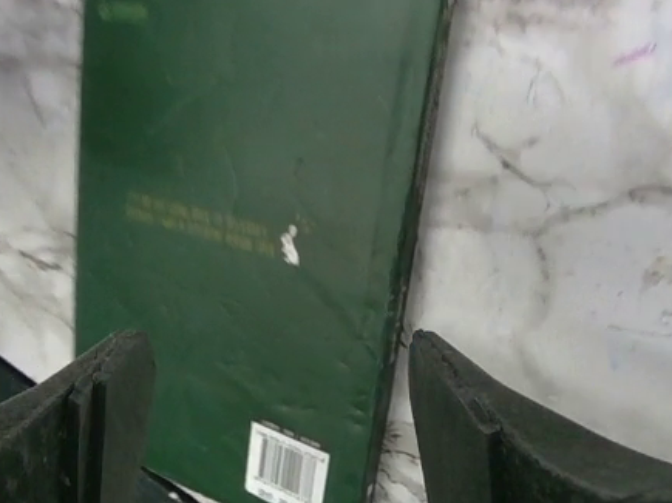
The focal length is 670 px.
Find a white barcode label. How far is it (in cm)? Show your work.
Location: (286, 463)
Opposite edges: (248, 457), (323, 489)
Size in the image = sqrt((323 - 248)^2 + (489 - 457)^2) = 82 px
True size: about 3.3 cm
Depth = focal length * true size / size in the image = 670 * 3.3 / 82 = 27.0 cm
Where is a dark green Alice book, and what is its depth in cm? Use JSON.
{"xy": [263, 54], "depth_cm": 23.0}
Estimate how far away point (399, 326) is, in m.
0.231
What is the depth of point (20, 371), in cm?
36.1
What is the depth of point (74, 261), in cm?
29.8
